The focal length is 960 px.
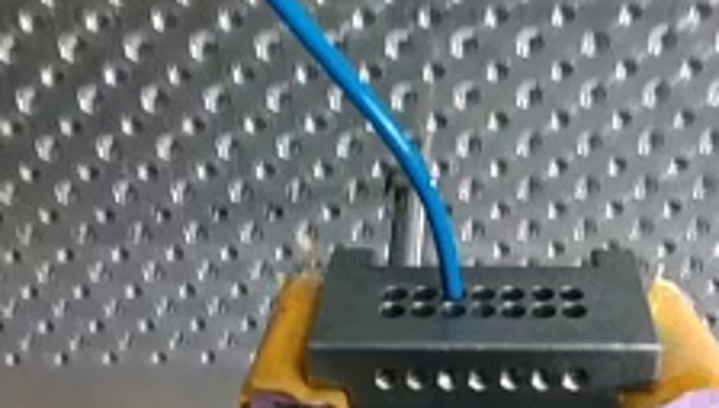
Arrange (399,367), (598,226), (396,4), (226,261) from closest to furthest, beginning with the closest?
(399,367) → (396,4) → (598,226) → (226,261)

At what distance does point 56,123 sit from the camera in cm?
33.0

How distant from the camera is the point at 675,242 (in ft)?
1.110

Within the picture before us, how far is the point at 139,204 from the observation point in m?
0.351

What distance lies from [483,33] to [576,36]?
0.028 metres

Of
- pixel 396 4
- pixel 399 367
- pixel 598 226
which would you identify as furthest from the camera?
pixel 598 226

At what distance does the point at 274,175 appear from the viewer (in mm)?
336

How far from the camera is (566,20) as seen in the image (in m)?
0.282

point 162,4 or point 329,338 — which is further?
point 162,4

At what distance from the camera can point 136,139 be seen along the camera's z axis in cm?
33.1

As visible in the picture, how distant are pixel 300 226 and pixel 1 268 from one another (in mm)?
116

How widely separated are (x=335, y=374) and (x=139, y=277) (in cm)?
26.6

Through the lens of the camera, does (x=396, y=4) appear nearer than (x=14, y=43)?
Yes

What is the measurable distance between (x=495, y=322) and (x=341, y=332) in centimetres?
2.0

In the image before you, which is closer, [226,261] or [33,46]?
[33,46]

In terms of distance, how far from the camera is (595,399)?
0.396 ft

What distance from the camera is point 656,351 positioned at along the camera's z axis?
0.383 ft

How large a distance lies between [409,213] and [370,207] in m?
0.025

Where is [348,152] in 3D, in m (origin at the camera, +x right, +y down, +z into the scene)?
(-0.004, -0.017, 0.327)

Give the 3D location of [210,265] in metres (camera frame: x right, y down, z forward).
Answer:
(-0.056, 0.023, 0.373)

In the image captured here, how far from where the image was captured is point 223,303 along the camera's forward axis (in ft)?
1.271

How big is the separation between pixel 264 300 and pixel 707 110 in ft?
0.593

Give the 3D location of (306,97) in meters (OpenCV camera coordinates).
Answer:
(-0.017, -0.034, 0.312)
